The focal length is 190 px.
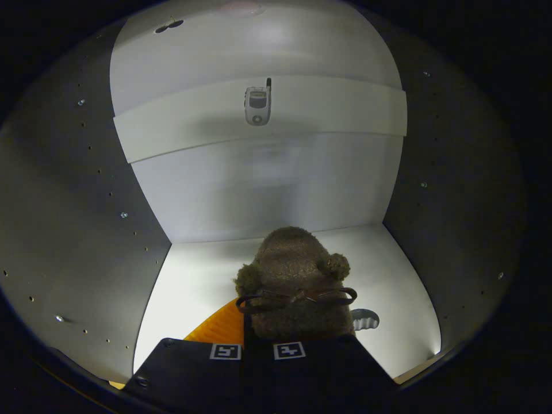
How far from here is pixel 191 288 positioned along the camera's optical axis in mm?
204

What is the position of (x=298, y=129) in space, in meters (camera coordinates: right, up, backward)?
(0.025, 0.093, -0.182)

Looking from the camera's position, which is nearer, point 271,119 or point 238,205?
point 271,119

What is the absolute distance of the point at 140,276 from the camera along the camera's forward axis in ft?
0.594

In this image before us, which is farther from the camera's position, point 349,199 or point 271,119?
point 349,199

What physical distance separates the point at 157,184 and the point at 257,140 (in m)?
0.142

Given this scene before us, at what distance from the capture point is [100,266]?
4.65 inches

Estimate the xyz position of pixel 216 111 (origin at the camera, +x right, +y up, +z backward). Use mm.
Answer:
(-57, 112, -161)

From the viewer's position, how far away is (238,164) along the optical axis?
20.3 centimetres

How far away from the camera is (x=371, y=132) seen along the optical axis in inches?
7.28

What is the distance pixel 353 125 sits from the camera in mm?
180

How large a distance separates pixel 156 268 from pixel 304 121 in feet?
0.963

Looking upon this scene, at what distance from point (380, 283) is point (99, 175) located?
352 mm

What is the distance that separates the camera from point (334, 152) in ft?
0.658

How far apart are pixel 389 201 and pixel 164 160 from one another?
31.2 cm

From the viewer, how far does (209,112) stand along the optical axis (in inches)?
6.34

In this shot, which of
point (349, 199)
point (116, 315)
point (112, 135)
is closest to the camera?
point (116, 315)

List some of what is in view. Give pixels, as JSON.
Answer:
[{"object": "shoe cabinet", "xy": [57, 218]}]
